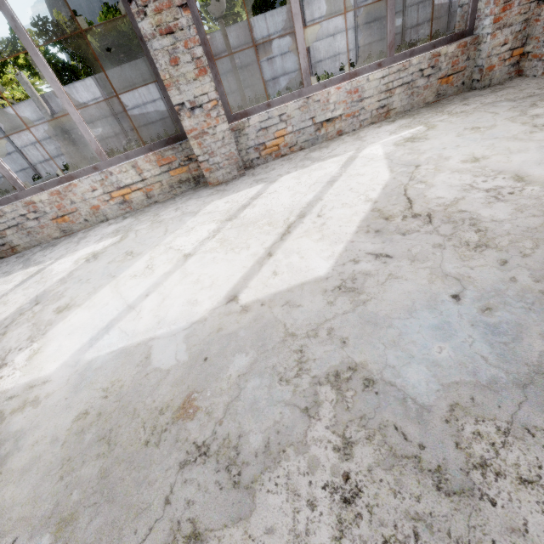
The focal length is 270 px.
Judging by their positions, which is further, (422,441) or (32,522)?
(32,522)

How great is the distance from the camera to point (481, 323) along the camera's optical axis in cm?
151

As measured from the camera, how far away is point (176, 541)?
1167 millimetres

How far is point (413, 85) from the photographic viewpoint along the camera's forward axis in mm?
4203

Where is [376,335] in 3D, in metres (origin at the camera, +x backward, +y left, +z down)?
(-1.63, -0.62, 0.38)

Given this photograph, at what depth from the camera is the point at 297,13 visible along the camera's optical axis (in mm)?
3506

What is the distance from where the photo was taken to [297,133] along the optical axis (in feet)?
14.0

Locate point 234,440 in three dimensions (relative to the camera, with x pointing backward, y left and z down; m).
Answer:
(-1.40, 0.20, 0.87)

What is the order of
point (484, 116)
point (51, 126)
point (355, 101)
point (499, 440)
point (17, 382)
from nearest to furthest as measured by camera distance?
point (499, 440) < point (17, 382) < point (484, 116) < point (355, 101) < point (51, 126)

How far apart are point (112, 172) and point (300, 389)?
416 centimetres

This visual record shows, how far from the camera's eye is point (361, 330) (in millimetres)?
1682

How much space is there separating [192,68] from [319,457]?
13.6ft

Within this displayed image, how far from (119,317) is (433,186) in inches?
125

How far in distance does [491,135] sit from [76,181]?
5457 mm

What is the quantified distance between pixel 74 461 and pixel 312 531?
138cm

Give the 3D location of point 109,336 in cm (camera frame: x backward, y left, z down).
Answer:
(-229, 137, 54)

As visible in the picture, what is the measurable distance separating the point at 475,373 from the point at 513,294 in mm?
606

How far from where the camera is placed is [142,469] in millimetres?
1421

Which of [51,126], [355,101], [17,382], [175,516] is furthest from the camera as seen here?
[51,126]

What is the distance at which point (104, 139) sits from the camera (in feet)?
52.7

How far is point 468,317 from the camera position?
1.56 meters

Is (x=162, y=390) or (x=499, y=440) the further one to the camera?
(x=162, y=390)

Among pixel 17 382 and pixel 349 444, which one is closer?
pixel 349 444
